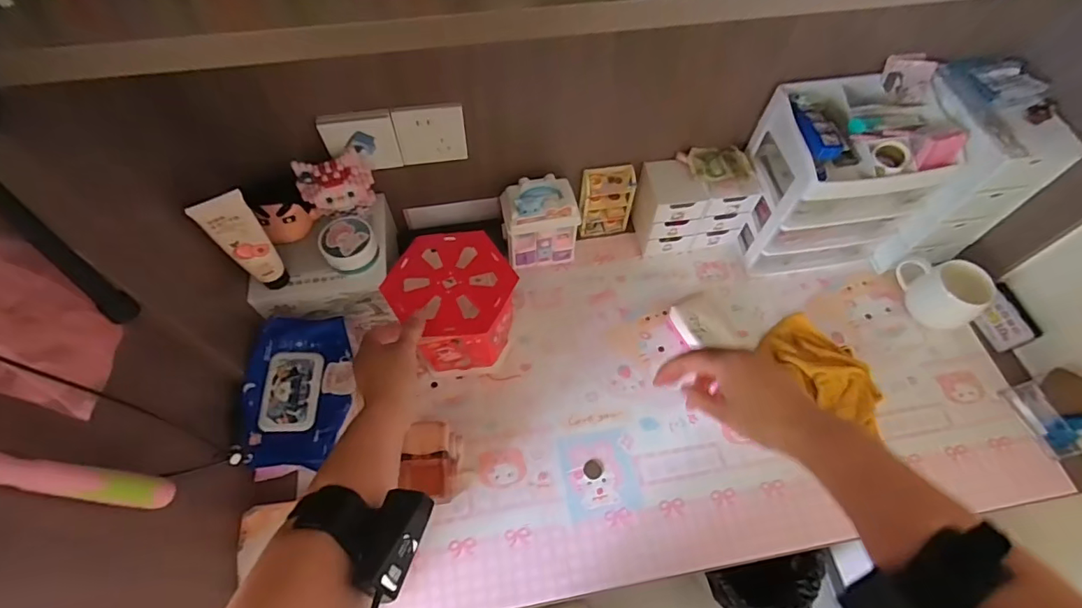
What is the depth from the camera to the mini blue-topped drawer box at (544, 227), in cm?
75.5
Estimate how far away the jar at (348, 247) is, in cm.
64.0
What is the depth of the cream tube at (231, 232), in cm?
56.5
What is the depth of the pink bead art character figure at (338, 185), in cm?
64.0
